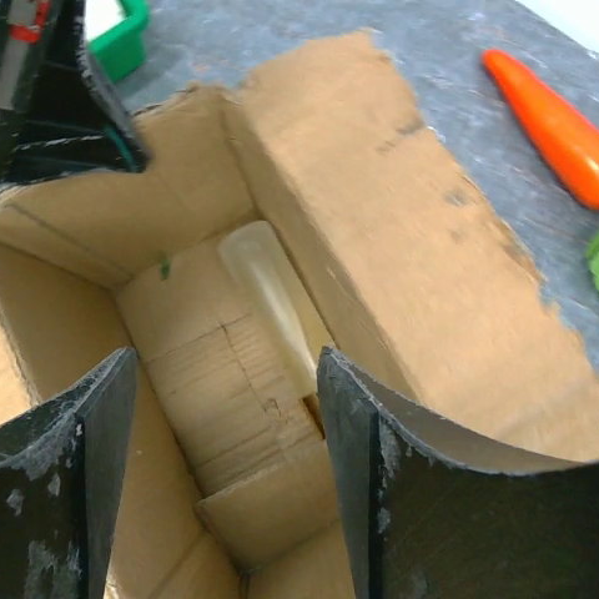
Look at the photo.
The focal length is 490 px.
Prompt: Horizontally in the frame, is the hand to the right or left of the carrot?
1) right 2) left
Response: 2

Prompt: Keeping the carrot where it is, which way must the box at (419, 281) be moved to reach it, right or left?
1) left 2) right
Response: 2

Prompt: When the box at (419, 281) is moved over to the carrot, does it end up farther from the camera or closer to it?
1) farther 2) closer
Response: 1

